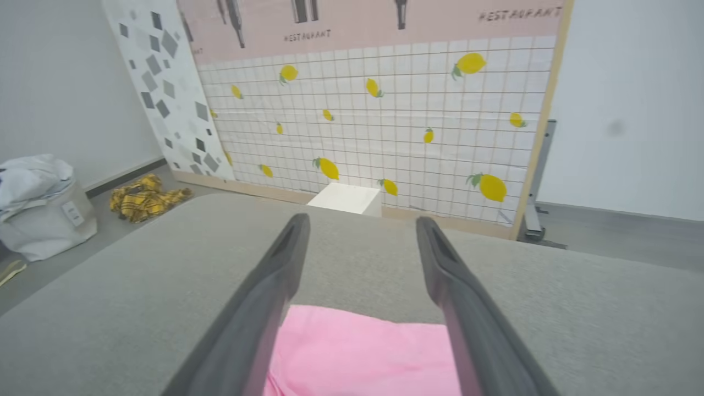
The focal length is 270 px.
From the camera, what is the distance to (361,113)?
900 millimetres

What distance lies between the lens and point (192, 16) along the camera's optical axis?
1.00m

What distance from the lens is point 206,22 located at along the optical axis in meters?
0.99

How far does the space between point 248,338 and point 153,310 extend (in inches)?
14.71

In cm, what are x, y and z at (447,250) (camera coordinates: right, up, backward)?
(3.0, -1.7, -8.7)

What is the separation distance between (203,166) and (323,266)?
1354 millimetres

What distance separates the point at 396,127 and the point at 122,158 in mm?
1909

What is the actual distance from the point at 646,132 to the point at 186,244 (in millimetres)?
1128

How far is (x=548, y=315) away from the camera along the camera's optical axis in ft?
0.92

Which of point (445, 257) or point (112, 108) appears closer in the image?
point (445, 257)

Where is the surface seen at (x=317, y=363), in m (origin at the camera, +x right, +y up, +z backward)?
(-0.028, -0.133, -0.215)

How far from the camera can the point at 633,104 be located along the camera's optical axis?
0.68 meters

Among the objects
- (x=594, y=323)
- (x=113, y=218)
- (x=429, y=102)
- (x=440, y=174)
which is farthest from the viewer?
(x=113, y=218)

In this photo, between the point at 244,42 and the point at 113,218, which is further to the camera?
the point at 113,218

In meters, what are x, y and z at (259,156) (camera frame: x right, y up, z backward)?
(-0.417, 0.177, -1.220)

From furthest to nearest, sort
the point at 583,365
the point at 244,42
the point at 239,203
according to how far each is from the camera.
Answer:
the point at 244,42, the point at 239,203, the point at 583,365

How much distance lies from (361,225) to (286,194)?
2.856 ft

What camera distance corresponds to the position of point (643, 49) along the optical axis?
0.62m

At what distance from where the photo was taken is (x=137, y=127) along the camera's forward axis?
179.4 cm

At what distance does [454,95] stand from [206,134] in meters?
1.13

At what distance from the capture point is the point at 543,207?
3.062ft

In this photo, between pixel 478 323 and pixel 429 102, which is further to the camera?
pixel 429 102

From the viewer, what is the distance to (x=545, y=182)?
0.88 m
